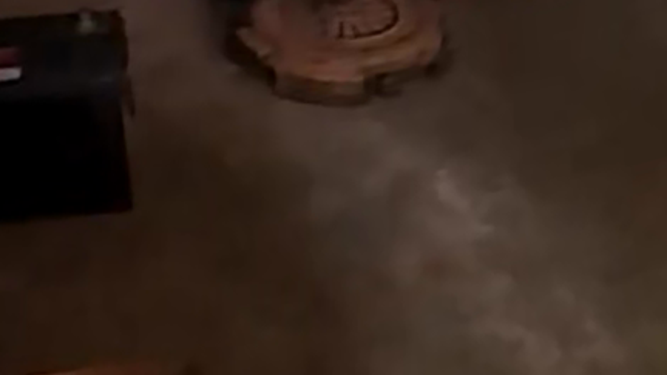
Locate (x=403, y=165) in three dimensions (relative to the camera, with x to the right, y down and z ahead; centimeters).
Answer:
(10.1, -3.1, 157.0)

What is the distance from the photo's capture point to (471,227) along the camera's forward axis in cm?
144.7

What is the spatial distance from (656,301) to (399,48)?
2.024 feet

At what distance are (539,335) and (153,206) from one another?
1.793 ft

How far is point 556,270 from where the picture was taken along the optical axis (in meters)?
1.352

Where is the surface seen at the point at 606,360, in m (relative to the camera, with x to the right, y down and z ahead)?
(0.317, 0.202, 1.260)

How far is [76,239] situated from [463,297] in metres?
0.488

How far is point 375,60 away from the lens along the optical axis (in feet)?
5.580

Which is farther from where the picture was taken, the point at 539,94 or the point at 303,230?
the point at 539,94

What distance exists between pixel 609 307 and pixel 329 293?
0.340 meters

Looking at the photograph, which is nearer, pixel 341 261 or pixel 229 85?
pixel 341 261

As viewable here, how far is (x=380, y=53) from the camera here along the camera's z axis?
1.711 metres

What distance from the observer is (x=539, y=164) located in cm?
151.0

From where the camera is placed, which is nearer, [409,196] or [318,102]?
[409,196]

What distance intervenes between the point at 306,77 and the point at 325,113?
0.068 m

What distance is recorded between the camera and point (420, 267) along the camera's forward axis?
138.5 centimetres

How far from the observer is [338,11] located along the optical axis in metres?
1.747

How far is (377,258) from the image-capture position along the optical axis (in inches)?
54.75

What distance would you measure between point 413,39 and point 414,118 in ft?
0.549

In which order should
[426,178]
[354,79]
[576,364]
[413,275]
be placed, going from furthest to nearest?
[354,79] > [426,178] > [413,275] > [576,364]

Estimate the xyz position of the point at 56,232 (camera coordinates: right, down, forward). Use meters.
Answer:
(-0.344, 0.056, 1.401)

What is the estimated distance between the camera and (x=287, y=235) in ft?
4.704

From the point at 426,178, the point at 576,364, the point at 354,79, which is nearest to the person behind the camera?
the point at 576,364
